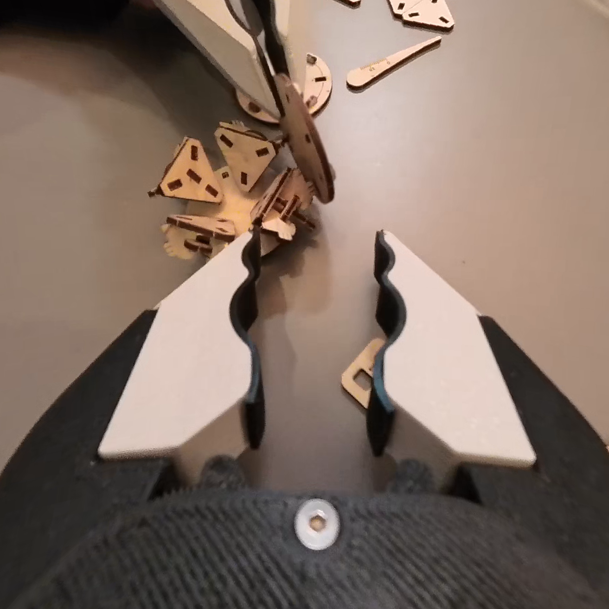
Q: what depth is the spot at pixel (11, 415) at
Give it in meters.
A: 0.167 meters
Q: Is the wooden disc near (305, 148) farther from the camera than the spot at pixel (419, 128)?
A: no
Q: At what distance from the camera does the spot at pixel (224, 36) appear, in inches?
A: 4.9 inches
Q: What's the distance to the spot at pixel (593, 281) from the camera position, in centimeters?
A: 15.2 centimeters
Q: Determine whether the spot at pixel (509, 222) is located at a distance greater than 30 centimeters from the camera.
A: no
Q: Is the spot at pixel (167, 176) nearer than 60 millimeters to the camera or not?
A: no
